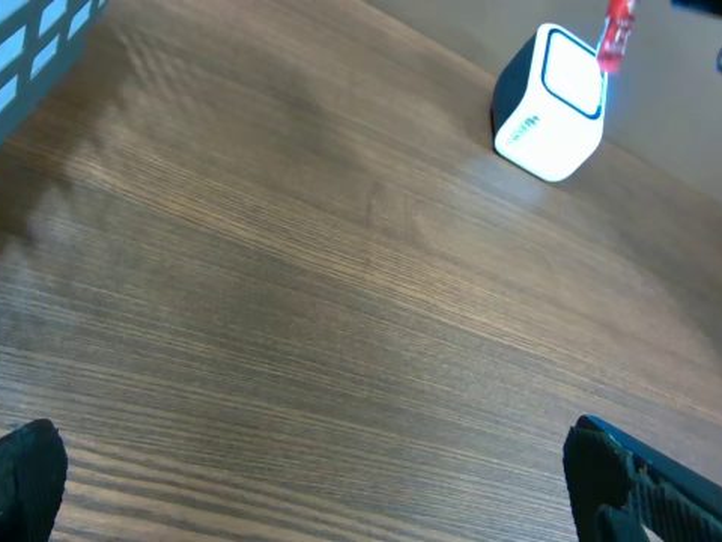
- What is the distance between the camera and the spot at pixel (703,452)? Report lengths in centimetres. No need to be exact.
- About 38 cm.
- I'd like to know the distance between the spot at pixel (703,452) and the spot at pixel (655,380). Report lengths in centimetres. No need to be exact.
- I'd say 6 cm.
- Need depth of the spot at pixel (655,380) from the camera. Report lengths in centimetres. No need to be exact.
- The spot at pixel (655,380) sits about 40 cm away.
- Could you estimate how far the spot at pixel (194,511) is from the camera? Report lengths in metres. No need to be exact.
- The camera is 0.18 m from the spot at pixel (194,511).
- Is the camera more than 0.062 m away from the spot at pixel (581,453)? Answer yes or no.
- Yes.
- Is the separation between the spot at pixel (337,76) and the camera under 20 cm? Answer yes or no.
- No.
